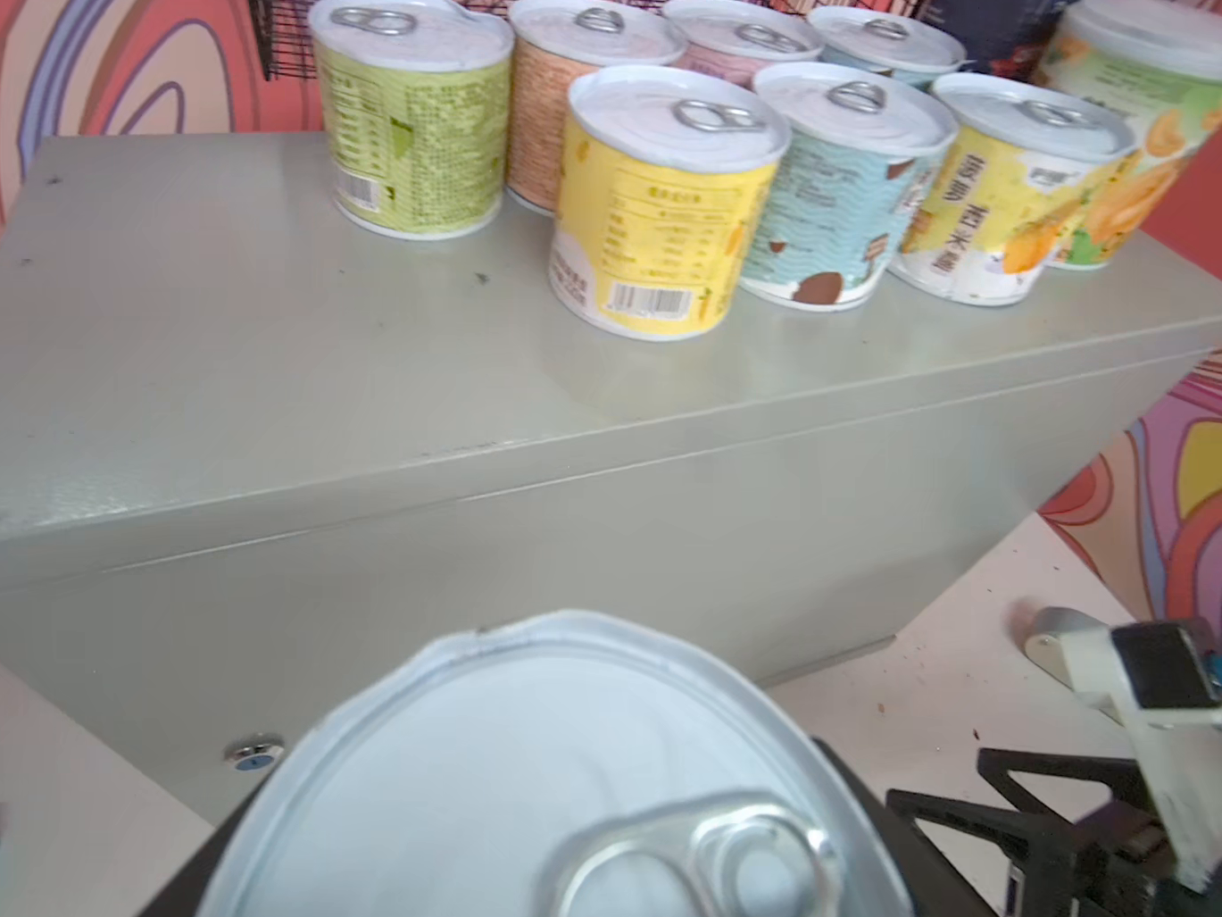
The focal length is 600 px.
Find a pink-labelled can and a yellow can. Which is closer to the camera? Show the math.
Pink-labelled can: pixel (741, 37), depth ≈ 26.9 cm
Yellow can: pixel (676, 145), depth ≈ 18.8 cm
Compare the depths: 18.8 < 26.9
Closer: yellow can
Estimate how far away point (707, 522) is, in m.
0.26
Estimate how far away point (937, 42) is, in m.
0.29
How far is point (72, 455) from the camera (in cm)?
16.3
